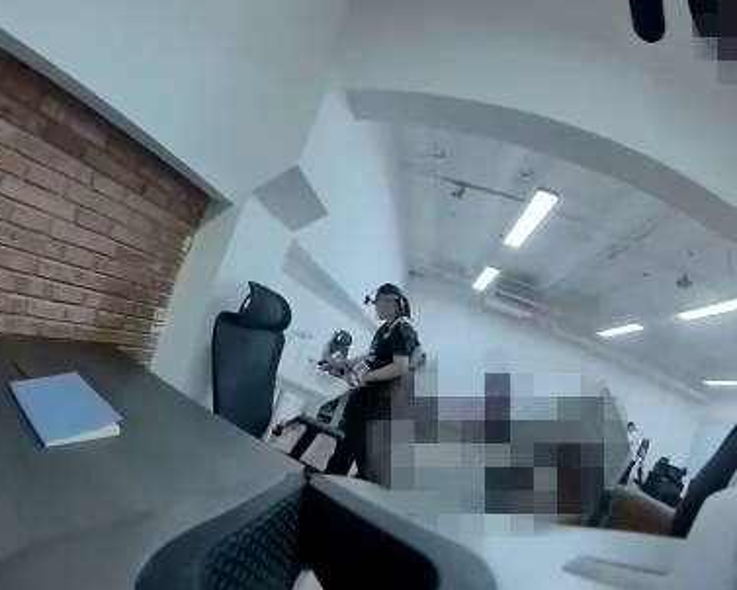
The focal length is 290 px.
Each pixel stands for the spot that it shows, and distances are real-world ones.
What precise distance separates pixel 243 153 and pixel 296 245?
667mm

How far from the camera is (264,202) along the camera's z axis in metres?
1.160

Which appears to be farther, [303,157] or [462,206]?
[462,206]

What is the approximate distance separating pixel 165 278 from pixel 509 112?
1.501 meters

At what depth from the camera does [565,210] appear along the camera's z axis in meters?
2.973

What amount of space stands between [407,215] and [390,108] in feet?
10.048

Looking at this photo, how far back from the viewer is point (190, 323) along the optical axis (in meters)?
0.973

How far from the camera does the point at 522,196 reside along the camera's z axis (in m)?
3.063

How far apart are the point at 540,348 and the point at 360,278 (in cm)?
378.1

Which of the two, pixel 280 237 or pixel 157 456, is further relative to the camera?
pixel 280 237

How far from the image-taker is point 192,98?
73.4 cm

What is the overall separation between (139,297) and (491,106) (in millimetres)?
1538

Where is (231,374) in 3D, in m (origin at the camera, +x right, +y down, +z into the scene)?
(-0.477, 0.275, 0.934)

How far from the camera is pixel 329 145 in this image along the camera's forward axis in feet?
4.101

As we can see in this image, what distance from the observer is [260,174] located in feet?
3.516

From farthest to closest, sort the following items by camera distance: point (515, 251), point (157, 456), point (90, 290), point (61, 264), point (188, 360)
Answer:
point (515, 251), point (188, 360), point (90, 290), point (61, 264), point (157, 456)

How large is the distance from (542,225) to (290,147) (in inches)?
130.22

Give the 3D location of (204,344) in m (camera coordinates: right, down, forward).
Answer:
(-0.631, 0.184, 1.011)

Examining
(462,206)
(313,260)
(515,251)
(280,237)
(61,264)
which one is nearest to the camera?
(61,264)

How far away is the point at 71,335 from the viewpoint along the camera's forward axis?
618 millimetres

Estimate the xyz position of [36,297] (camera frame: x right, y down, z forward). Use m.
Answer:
(-0.887, -0.030, 0.497)

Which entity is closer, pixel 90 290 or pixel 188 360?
pixel 90 290

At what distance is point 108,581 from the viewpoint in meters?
0.136
